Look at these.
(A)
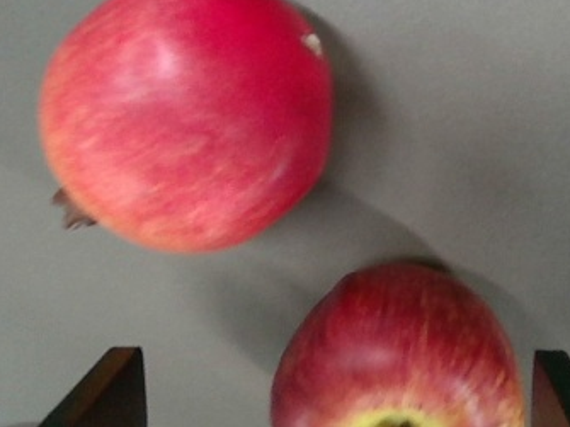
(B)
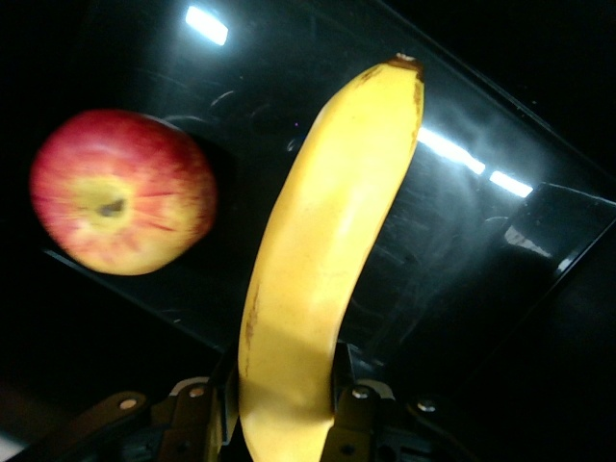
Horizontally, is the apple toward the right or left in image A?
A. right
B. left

A

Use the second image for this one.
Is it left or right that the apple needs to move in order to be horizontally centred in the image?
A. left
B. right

B

